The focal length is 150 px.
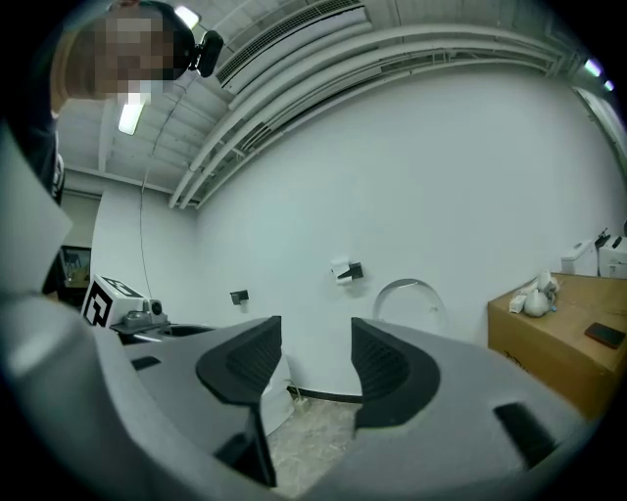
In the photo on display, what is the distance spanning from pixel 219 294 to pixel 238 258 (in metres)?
0.624

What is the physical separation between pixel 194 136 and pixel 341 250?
212.8 centimetres

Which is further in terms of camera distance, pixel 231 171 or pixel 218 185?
pixel 218 185

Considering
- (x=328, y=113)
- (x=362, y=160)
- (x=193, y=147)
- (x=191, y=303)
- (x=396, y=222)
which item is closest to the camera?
(x=396, y=222)

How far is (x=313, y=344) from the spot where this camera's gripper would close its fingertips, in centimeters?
117.5

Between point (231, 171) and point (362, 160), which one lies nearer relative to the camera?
point (362, 160)

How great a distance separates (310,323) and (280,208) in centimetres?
97.6

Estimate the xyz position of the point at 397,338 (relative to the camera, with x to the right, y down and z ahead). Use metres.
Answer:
(0.046, 0.052, 0.069)

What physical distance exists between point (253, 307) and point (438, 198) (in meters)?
1.747

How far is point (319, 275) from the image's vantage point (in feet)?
3.429

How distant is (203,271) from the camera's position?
1872mm

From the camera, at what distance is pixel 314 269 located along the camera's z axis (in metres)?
1.066

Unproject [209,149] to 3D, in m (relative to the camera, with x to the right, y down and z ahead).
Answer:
(-1.104, -1.009, 1.177)

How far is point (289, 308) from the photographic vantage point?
1146mm

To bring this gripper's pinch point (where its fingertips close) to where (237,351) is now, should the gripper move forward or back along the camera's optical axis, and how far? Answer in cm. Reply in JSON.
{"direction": "back", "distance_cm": 4.9}

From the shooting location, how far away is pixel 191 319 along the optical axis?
1574 millimetres

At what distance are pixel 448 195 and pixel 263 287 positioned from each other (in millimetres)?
1580

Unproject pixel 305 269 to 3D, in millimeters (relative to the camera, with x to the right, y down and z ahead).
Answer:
(-77, 179, 1103)

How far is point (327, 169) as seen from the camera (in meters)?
1.074

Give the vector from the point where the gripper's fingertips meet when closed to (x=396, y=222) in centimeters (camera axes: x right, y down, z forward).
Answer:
(50.5, -19.7, 73.2)

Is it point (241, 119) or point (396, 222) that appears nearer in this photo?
point (396, 222)

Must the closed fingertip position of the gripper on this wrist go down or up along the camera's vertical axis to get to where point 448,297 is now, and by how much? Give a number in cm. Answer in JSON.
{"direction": "down", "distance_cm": 25.2}

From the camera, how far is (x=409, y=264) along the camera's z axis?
0.786m

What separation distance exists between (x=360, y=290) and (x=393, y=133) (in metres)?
1.153

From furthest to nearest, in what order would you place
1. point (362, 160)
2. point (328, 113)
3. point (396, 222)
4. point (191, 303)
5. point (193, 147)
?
point (191, 303)
point (193, 147)
point (328, 113)
point (362, 160)
point (396, 222)

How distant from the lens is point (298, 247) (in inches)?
45.01

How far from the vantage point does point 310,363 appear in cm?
102.6
